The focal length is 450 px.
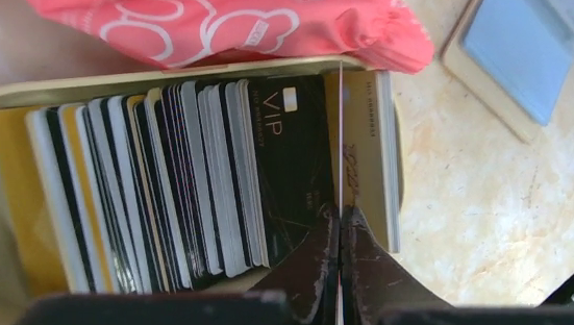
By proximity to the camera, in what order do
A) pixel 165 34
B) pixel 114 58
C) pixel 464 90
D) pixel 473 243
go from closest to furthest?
1. pixel 165 34
2. pixel 114 58
3. pixel 464 90
4. pixel 473 243

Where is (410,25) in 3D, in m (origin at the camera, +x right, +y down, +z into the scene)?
(0.050, -0.055, 0.175)

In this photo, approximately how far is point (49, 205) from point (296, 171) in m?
0.100

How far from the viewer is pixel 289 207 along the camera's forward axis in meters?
0.212

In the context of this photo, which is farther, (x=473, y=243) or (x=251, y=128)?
(x=473, y=243)

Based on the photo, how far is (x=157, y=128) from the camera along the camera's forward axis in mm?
189

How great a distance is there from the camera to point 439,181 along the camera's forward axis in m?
0.285

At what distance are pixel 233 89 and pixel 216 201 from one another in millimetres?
49

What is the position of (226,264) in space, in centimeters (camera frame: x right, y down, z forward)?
(-2.6, 4.5, 20.5)

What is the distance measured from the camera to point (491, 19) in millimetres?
268

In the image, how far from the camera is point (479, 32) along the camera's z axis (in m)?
0.265

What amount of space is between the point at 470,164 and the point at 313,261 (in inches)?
9.02

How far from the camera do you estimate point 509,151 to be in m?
0.303

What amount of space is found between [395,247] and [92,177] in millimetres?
132

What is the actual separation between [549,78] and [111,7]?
276 mm

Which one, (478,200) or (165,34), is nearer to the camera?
(165,34)

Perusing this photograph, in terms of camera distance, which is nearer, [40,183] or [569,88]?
[40,183]

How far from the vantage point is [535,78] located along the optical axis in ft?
0.945

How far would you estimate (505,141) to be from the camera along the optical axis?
0.301 meters

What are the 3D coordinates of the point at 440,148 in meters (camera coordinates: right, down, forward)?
(0.099, -0.009, 0.281)

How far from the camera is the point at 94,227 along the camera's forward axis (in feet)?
0.613

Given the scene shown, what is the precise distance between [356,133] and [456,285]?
16.0 centimetres

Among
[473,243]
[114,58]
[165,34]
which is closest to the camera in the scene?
[165,34]
